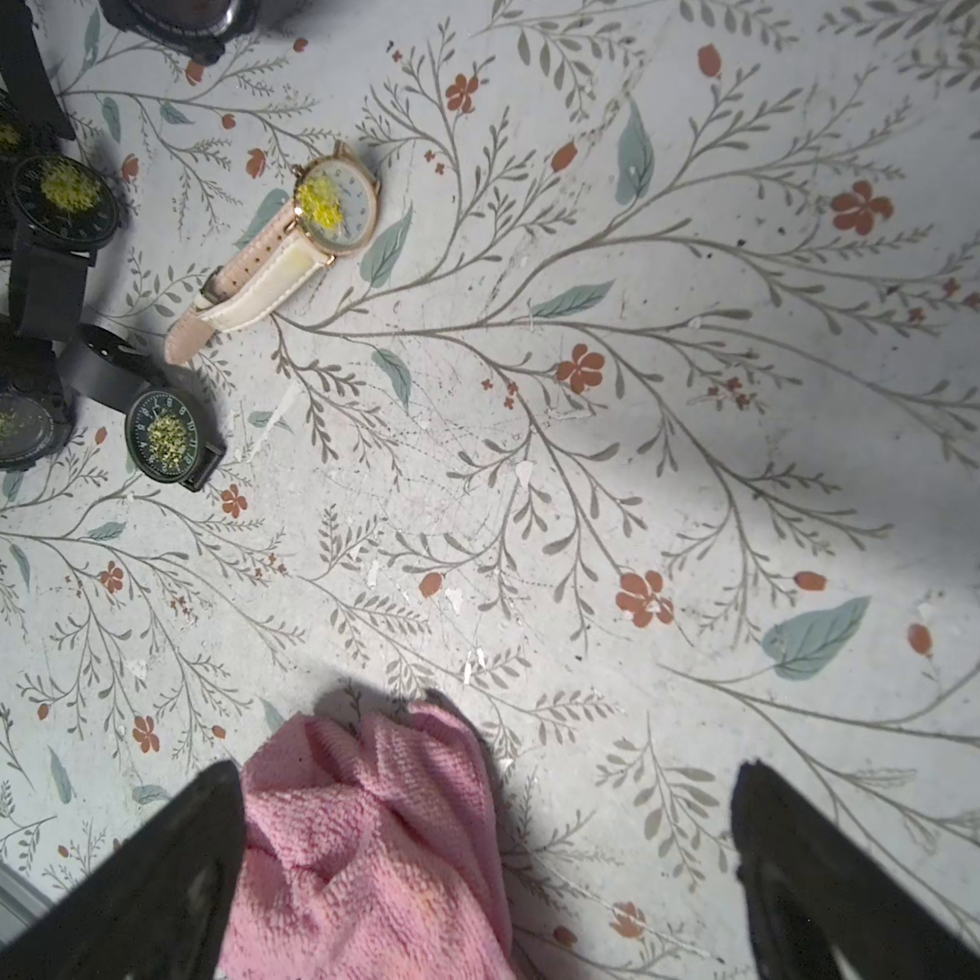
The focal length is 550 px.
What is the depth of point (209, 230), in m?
0.248
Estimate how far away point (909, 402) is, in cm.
15.8
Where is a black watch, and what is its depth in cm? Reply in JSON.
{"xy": [175, 443], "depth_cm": 24.3}
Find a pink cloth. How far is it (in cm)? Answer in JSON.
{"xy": [371, 889], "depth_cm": 17.8}
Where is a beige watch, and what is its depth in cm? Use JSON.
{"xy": [322, 229], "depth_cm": 20.6}
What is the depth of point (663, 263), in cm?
18.1
